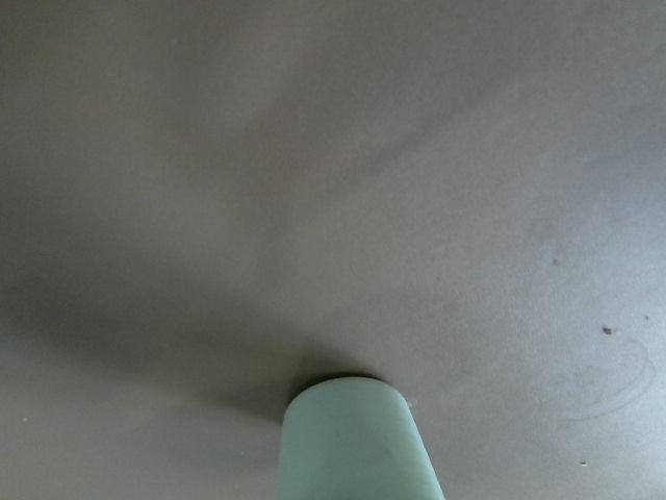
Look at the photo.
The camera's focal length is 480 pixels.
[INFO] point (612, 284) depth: 19 cm
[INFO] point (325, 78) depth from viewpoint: 13 cm
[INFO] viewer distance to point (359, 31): 12 cm
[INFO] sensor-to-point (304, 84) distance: 13 cm
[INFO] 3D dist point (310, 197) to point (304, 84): 4 cm
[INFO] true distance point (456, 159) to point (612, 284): 9 cm
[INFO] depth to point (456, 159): 15 cm
